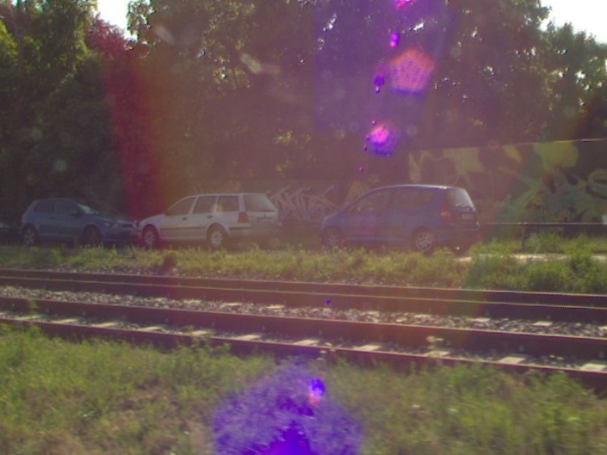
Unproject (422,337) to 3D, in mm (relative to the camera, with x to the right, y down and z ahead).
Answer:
(1028, 911, 7234)

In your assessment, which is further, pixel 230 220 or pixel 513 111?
pixel 513 111

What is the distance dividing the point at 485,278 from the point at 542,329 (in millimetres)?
3627

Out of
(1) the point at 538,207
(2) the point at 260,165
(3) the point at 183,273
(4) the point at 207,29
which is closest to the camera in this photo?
(3) the point at 183,273

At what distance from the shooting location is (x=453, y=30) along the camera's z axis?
117ft

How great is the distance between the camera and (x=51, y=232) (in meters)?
25.3

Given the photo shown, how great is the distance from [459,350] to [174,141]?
2268cm

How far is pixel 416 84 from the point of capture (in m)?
34.7

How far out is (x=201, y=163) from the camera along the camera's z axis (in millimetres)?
28587

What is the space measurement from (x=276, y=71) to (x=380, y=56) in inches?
182

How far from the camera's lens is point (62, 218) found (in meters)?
25.1

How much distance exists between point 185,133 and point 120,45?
23.7 feet

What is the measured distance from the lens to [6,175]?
35.9m

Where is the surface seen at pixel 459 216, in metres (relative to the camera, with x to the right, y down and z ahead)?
(3.34, -0.23, 17.90)

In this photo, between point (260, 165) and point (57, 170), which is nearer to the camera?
point (57, 170)

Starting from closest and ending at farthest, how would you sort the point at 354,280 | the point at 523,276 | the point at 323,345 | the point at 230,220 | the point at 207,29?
the point at 323,345, the point at 523,276, the point at 354,280, the point at 230,220, the point at 207,29

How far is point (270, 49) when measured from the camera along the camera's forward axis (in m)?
32.8

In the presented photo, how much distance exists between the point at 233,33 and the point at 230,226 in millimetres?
14490

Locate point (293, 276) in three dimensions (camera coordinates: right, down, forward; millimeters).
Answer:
(-143, 718, 12974)

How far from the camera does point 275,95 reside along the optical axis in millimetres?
36970

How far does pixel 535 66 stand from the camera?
40.6 meters

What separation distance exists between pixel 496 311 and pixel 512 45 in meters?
31.0

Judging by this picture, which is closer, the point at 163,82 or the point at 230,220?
the point at 230,220
